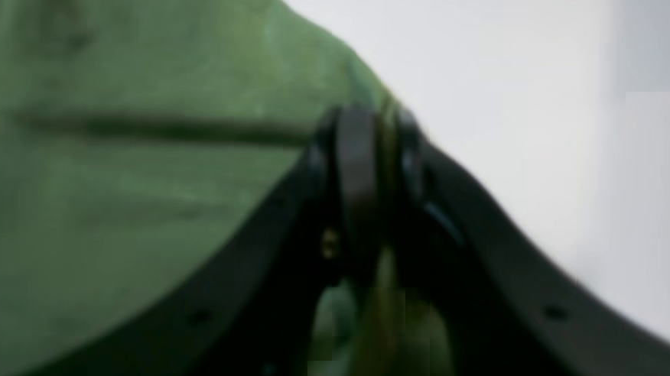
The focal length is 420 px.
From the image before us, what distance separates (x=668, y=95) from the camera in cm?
10.8

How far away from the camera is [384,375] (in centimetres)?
10.6

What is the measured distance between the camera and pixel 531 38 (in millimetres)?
117

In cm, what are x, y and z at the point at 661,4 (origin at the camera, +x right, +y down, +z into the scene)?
(9.7, -5.4, 11.2)

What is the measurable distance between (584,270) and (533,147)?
3.6cm

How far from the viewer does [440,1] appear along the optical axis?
0.407ft

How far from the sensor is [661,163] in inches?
4.20

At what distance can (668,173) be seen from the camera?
0.106 meters

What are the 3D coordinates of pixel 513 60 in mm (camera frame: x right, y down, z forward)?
(53, -38, 118)

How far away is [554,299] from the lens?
0.058m

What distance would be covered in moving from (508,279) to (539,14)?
0.093 meters

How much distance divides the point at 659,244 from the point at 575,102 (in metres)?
0.045

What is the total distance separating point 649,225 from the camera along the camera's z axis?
0.105 m

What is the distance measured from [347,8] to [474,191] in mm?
77

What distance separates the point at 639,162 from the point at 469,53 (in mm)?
57

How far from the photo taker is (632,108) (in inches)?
4.32

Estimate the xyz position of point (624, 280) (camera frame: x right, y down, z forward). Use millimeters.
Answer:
(77, 25, 105)
